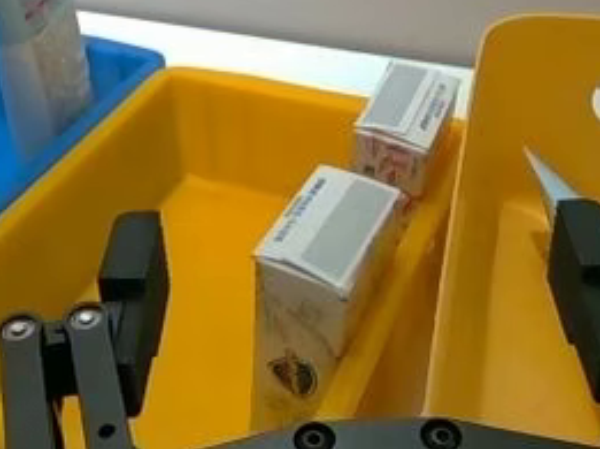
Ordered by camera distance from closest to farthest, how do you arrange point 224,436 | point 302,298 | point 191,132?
point 302,298, point 224,436, point 191,132

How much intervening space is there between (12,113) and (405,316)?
219mm

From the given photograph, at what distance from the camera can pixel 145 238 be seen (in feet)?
0.568

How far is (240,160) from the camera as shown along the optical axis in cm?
49.5

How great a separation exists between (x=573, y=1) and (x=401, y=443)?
0.517 meters

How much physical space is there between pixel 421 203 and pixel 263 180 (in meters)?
0.147

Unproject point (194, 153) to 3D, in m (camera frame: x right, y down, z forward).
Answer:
(-0.059, -0.040, 0.505)

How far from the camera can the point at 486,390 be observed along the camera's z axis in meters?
0.401

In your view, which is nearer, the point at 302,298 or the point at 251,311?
the point at 302,298

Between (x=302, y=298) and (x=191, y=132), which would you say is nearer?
(x=302, y=298)

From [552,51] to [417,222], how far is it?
133 millimetres

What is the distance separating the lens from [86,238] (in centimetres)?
43.3

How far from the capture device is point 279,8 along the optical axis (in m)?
0.661

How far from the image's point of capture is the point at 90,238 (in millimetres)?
437

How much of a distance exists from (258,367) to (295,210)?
2.28 inches

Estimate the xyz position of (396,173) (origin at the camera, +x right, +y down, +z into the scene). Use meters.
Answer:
(0.039, -0.021, 0.361)

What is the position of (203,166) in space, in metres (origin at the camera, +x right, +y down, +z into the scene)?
(-0.054, -0.033, 0.509)

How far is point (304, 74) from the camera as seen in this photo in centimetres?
62.8

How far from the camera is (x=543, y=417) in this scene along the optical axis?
0.391m

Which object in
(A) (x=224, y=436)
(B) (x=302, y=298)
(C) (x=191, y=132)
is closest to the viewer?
(B) (x=302, y=298)

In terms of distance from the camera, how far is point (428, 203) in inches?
14.58

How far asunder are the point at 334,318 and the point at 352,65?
0.372m
